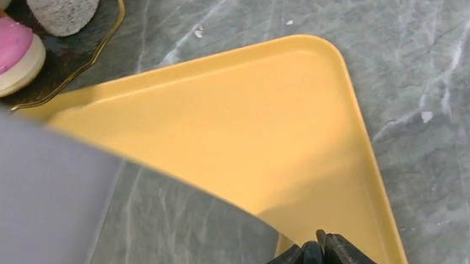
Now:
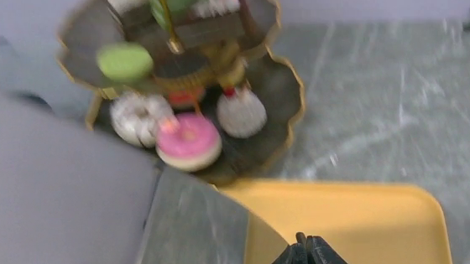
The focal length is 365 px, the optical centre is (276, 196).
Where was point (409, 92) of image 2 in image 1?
out of view
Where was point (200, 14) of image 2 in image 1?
out of view
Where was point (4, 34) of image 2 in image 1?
out of view
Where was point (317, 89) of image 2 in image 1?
out of view
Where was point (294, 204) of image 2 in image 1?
[154, 102]
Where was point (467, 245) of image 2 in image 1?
[383, 93]
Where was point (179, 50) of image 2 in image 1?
out of view
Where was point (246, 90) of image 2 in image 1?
out of view
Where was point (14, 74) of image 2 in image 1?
out of view
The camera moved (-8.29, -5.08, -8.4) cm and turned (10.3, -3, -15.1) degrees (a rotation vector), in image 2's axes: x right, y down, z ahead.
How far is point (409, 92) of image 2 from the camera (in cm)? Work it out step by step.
In image 1: out of view, so can't triangulate
Estimated depth: about 45.8 cm
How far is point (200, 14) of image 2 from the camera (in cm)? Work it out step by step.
In image 1: out of view, so can't triangulate
Estimated depth: about 31.8 cm
